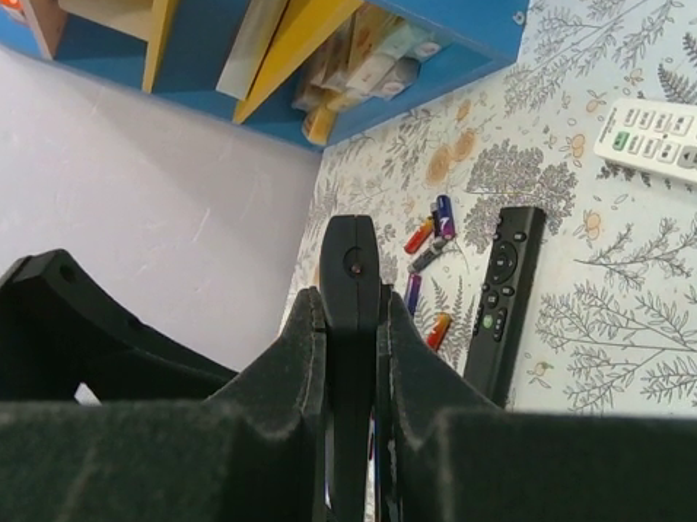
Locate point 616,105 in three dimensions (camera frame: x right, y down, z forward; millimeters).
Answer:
(149, -86, 309)

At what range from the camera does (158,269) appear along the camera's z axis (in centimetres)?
82.9

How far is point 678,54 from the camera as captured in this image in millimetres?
301

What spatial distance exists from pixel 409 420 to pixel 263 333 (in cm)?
82.9

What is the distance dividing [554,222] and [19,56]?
74.4 centimetres

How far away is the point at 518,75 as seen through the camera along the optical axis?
1.443ft

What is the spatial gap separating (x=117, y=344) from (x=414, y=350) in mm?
145

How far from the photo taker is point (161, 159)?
830 millimetres

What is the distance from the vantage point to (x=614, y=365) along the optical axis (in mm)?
295

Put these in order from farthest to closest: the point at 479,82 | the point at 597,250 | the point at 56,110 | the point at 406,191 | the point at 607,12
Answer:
the point at 56,110
the point at 406,191
the point at 479,82
the point at 607,12
the point at 597,250

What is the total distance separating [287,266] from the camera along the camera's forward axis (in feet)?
2.95

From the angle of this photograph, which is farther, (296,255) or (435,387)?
(296,255)

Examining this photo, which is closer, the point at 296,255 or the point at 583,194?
the point at 583,194

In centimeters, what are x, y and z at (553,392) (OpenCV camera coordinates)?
(11.8, 7.6, 33.0)

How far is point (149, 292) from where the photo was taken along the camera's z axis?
0.82 metres

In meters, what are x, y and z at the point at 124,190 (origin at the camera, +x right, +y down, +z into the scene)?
(-0.316, -0.100, 0.812)

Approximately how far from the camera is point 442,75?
539mm

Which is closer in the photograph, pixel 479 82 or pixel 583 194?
pixel 583 194

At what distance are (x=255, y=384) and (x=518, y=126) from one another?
38.3 centimetres

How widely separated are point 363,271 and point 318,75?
66.5 cm

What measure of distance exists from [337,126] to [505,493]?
801 millimetres

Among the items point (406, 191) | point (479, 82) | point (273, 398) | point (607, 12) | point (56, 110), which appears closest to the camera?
point (273, 398)

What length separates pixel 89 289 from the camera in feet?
0.71
